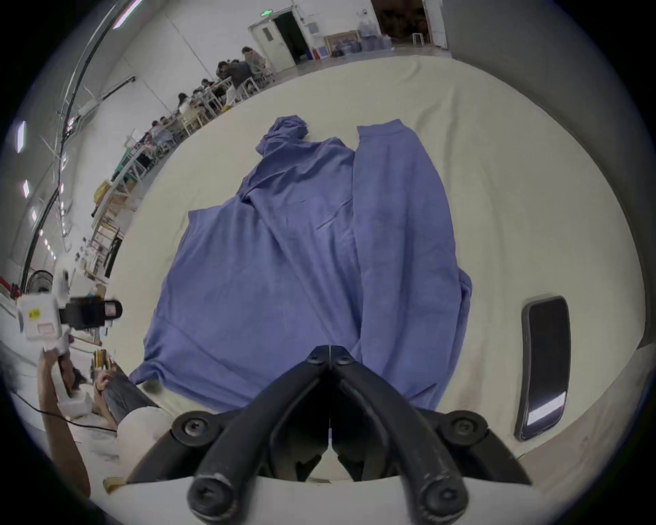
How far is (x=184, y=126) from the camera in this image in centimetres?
328.3

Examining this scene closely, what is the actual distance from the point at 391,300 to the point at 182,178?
79.1cm

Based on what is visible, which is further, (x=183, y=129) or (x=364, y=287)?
(x=183, y=129)

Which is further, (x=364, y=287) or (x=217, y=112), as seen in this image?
(x=217, y=112)

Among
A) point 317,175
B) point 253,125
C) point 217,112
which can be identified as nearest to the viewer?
point 317,175

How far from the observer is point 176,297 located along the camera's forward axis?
27.2cm

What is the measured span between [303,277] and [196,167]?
0.653 m

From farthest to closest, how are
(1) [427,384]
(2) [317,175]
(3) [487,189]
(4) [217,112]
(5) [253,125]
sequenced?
(4) [217,112], (5) [253,125], (2) [317,175], (3) [487,189], (1) [427,384]

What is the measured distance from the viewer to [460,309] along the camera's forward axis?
151 millimetres

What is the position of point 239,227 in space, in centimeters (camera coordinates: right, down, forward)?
(-13.5, -5.3, 27.4)

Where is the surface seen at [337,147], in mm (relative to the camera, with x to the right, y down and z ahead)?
(15, -180, 271)

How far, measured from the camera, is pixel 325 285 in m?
0.195

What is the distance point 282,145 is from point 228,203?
0.145m

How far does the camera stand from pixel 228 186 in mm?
366

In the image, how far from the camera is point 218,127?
2.364 feet

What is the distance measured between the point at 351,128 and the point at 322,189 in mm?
180

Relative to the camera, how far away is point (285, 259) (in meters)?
0.226

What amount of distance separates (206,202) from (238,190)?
117 mm

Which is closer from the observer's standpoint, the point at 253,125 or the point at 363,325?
the point at 363,325

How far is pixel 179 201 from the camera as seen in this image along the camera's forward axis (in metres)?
0.460

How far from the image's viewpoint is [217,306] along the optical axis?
0.234 m

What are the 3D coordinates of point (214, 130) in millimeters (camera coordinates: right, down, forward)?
(-576, -672, 727)

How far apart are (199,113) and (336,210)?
5751 millimetres
